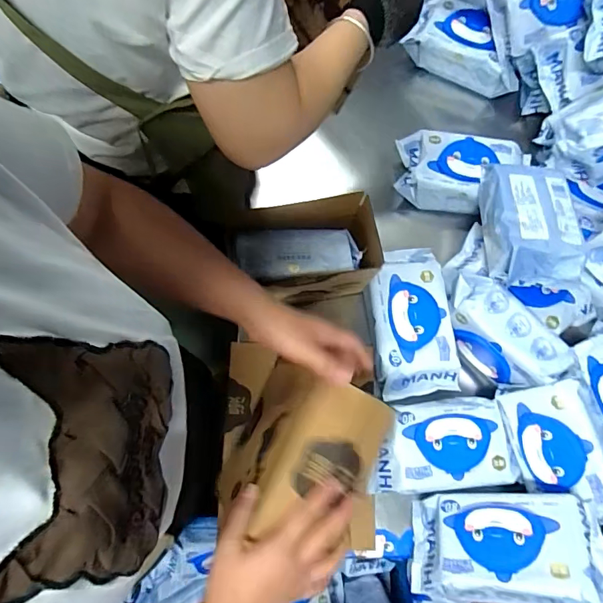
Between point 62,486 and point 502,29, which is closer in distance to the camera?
point 62,486

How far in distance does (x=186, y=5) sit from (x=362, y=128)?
558 mm

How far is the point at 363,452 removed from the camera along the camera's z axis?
459 millimetres

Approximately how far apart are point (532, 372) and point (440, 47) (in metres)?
0.556

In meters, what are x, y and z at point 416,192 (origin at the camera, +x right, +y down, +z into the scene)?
(0.185, -0.175, 0.712)

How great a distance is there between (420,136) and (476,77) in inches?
7.19

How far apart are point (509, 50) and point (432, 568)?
0.781 metres

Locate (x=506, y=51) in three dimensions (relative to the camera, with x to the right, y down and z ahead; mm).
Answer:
(337, -412, 728)

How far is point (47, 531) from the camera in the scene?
22.2 cm

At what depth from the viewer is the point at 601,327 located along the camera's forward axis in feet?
2.140

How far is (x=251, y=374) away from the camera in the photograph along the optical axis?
656 mm

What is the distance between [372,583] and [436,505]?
15.45 inches

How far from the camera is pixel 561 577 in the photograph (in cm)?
46.5

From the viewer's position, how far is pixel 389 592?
849 mm

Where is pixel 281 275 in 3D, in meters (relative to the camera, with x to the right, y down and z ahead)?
(-0.027, -0.035, 0.595)

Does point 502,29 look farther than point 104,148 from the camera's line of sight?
Yes

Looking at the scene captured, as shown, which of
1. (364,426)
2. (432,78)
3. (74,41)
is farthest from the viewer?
(432,78)

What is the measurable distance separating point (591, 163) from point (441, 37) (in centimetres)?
33.2

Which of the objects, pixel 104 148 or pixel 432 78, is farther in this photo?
pixel 432 78

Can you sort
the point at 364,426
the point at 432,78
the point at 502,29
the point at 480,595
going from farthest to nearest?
1. the point at 432,78
2. the point at 502,29
3. the point at 480,595
4. the point at 364,426

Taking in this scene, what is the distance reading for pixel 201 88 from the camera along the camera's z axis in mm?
387

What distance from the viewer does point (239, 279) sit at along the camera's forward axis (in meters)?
0.442

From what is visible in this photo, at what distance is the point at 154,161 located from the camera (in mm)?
527
